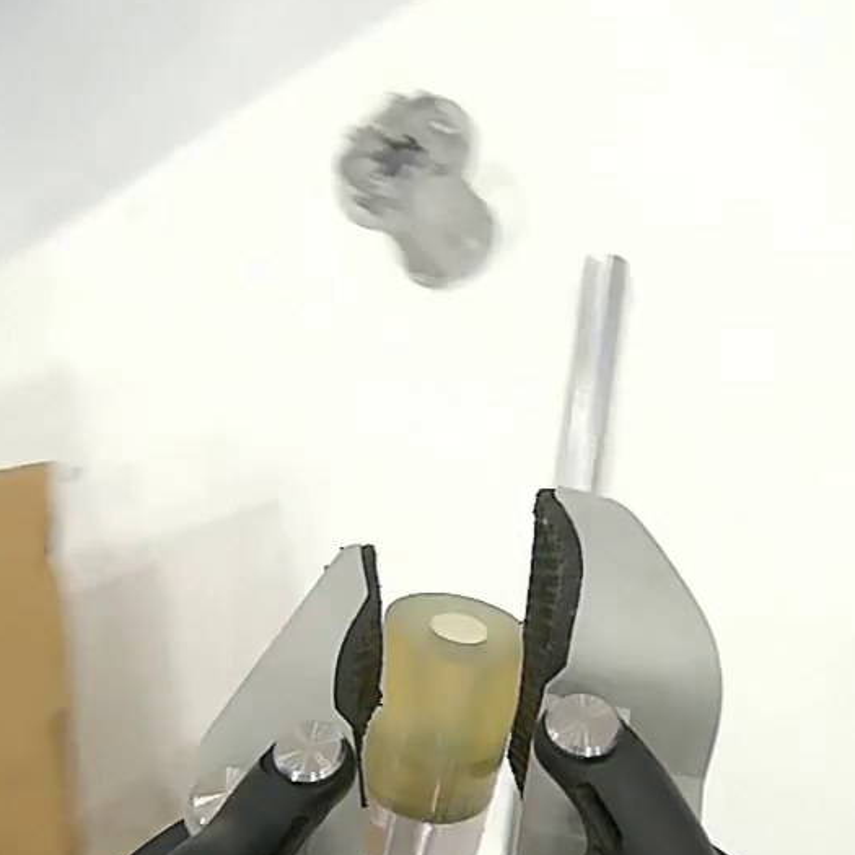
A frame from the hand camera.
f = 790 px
The gripper is over the rod at (593, 372) and must go to the metal fitting at (419, 184). Which way across the image should it move, left or right?
left
Which side of the rod at (593, 372) needs a block so the metal fitting at (419, 184) can't slide sideways into it, right or left, from the camera's view?
left
